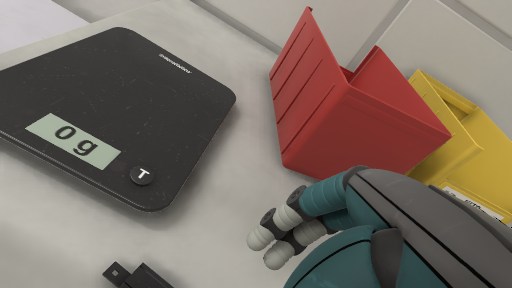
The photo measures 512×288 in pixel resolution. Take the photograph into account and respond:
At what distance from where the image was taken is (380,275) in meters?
0.069

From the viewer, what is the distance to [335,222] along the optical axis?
14.6 cm

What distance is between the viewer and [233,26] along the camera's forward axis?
0.612 metres

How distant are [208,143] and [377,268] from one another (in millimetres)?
243

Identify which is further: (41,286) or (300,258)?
(300,258)

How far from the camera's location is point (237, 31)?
1.975 ft

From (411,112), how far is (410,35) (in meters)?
0.232

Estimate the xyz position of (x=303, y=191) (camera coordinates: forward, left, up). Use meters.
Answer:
(0.146, -0.023, -0.023)

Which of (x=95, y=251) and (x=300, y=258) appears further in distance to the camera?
(x=300, y=258)

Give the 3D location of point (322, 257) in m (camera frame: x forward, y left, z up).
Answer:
(0.077, -0.017, -0.029)

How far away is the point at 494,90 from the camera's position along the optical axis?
571mm

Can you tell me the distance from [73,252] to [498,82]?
2.288ft

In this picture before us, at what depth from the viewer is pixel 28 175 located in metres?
0.212

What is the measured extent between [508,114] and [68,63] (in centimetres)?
72.9

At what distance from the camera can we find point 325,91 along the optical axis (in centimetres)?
31.9

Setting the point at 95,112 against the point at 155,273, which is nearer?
the point at 155,273

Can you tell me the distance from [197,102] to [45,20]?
449 mm

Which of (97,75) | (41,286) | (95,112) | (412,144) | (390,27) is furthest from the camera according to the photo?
(390,27)

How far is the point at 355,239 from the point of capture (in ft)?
0.245

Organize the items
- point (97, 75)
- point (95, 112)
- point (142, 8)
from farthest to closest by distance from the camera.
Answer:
point (142, 8) > point (97, 75) > point (95, 112)

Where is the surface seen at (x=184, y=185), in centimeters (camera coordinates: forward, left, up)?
(27.1, 6.4, -3.7)

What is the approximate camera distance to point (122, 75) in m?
0.308

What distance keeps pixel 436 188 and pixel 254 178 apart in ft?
0.806
